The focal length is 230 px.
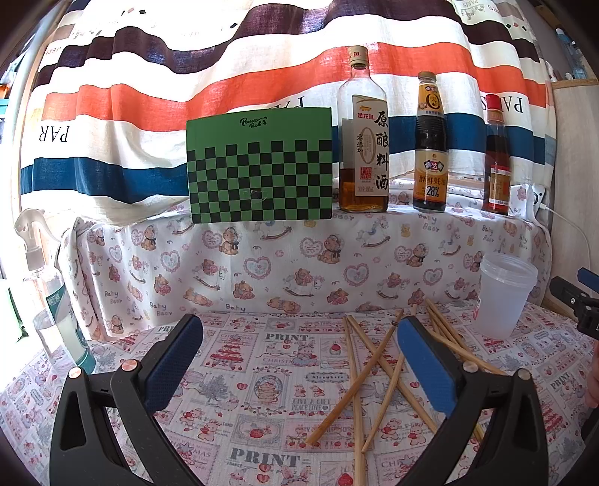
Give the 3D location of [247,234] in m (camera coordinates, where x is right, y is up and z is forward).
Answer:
(-0.065, 0.020, 0.290)

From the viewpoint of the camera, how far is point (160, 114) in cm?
27.6

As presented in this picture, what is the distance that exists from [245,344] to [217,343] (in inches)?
1.47

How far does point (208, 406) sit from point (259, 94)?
43.2 centimetres

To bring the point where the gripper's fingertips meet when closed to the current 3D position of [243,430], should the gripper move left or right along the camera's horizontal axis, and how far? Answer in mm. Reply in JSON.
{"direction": "left", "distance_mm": 46}

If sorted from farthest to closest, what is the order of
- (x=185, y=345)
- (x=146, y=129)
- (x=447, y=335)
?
(x=146, y=129), (x=447, y=335), (x=185, y=345)

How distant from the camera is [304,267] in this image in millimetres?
301

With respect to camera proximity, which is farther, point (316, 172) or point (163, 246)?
point (163, 246)

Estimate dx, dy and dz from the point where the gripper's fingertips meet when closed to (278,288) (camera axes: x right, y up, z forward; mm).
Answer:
(-27, -18, 180)

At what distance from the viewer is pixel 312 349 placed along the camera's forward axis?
255mm

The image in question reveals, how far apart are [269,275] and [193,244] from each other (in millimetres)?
114

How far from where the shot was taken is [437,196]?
12.16 inches

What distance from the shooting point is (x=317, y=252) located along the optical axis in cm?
29.5

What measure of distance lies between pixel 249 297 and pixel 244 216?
118 mm

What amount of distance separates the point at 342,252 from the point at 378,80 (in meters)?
0.28

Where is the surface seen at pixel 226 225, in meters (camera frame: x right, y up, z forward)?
(-0.094, 0.031, 0.290)

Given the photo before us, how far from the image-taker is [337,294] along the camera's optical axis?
0.32 m

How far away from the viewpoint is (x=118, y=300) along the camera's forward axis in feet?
1.07

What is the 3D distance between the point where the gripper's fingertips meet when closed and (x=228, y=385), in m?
0.14

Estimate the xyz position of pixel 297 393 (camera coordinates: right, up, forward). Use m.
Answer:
(-0.001, -0.138, 0.191)

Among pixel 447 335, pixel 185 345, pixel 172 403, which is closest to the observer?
pixel 185 345

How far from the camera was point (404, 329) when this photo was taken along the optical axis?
0.10m

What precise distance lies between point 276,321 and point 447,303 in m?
0.28

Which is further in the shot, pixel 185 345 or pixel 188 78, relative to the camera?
pixel 188 78

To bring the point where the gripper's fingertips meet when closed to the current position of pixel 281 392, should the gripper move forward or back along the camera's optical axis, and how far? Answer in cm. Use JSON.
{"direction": "forward", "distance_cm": 6.1}

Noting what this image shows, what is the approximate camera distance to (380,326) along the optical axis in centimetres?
29.1

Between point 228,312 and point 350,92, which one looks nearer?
point 350,92
